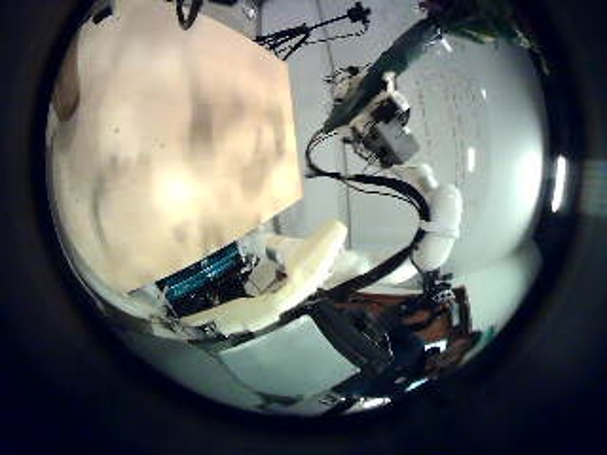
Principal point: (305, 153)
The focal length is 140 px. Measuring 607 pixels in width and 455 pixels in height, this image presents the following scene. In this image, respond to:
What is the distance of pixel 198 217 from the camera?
0.302 meters

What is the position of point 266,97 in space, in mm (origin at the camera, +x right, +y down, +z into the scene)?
(-173, -248, 598)

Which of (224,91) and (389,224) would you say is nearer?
(224,91)

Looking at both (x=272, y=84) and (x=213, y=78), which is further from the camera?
(x=272, y=84)

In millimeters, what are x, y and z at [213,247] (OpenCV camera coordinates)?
(-265, 269, 318)

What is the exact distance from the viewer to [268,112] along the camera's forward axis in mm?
602

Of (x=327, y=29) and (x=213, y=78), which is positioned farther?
(x=327, y=29)

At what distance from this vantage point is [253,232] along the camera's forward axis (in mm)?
469

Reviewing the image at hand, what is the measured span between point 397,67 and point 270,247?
1.786 ft

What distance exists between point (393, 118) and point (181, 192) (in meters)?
0.464

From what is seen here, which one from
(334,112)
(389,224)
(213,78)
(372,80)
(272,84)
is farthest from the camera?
(389,224)

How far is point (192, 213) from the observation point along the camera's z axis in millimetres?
290

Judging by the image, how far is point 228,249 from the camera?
405mm

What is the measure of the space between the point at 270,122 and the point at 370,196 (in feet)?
3.148

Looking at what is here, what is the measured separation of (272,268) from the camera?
139.6 centimetres

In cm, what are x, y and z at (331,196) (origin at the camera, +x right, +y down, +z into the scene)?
(22.3, 37.3, 122.7)

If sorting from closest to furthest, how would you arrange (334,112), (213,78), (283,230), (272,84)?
1. (334,112)
2. (213,78)
3. (272,84)
4. (283,230)

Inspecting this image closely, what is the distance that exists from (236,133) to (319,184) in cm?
95.0

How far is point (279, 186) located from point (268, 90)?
442 millimetres

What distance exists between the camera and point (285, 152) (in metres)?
0.695

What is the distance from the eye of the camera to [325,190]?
124.4 cm

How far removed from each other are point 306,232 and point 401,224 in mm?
900

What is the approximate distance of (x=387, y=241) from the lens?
1034 mm
